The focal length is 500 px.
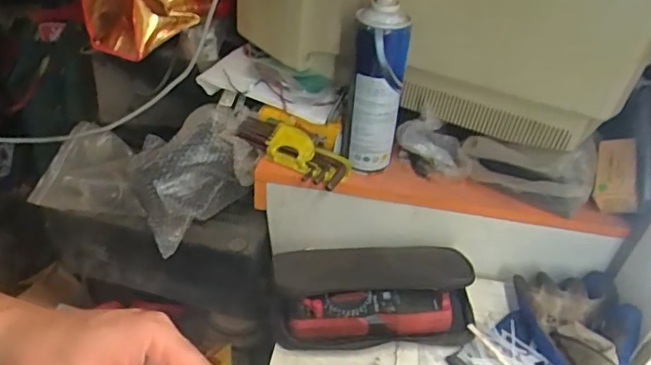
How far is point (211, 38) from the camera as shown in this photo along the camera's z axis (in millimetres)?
744

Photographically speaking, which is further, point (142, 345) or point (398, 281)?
point (398, 281)

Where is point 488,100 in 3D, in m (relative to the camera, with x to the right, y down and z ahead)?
(0.188, -0.094, 0.580)

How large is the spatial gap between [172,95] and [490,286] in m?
0.528

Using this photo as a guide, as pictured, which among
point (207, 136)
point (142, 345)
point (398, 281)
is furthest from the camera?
point (207, 136)

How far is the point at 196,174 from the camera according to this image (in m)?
0.677

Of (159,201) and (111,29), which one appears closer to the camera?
(159,201)

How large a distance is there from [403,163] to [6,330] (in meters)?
0.501

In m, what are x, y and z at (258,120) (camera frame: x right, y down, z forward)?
(-0.091, -0.085, 0.688)

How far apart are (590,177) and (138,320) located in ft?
1.668

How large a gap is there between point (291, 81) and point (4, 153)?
1646mm

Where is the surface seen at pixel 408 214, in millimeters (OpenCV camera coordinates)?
(108, 42, 650)

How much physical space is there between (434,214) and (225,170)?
0.288 meters

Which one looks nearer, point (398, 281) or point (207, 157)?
point (398, 281)

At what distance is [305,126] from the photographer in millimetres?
660

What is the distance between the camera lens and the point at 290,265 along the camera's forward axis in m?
0.620

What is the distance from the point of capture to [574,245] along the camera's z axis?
0.631 metres

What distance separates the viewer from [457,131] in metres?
0.635

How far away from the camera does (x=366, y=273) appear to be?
23.26 inches

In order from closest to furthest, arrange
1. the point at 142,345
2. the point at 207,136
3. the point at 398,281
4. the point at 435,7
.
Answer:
the point at 142,345 → the point at 398,281 → the point at 207,136 → the point at 435,7

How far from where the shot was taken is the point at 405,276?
0.588 metres

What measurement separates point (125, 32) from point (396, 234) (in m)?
0.514

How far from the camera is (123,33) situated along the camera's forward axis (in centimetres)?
77.5
